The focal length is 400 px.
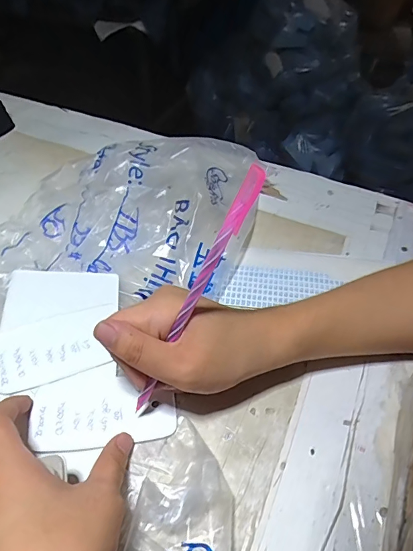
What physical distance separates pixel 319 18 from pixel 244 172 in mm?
1437

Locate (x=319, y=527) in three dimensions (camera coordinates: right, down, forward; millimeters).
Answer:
(70, 156, 247)

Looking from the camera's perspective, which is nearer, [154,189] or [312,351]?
[312,351]

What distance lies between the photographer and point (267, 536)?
0.245m

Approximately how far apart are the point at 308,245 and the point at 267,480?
9.50 inches

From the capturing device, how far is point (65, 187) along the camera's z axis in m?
0.432

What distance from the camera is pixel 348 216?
457 mm

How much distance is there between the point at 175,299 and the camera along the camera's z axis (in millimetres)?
266

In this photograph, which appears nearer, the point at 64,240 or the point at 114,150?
the point at 64,240

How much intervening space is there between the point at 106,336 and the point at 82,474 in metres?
0.098

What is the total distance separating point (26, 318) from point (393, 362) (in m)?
0.302

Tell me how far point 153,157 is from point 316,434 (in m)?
0.296

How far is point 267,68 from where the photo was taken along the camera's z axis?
1.850 metres

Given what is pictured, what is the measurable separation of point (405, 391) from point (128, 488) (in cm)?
21.7

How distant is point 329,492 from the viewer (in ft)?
0.856

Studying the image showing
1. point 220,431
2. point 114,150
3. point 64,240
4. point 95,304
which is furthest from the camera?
point 114,150

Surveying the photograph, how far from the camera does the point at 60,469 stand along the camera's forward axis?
0.779 feet

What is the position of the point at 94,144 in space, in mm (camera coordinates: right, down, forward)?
(-158, -184, 563)

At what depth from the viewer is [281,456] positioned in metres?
0.274

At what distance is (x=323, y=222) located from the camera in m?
0.453

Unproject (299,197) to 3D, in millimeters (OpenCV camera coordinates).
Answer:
(111, -93, 480)

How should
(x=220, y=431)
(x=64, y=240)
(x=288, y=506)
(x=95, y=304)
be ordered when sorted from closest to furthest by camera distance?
1. (x=288, y=506)
2. (x=220, y=431)
3. (x=95, y=304)
4. (x=64, y=240)

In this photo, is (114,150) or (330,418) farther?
(114,150)
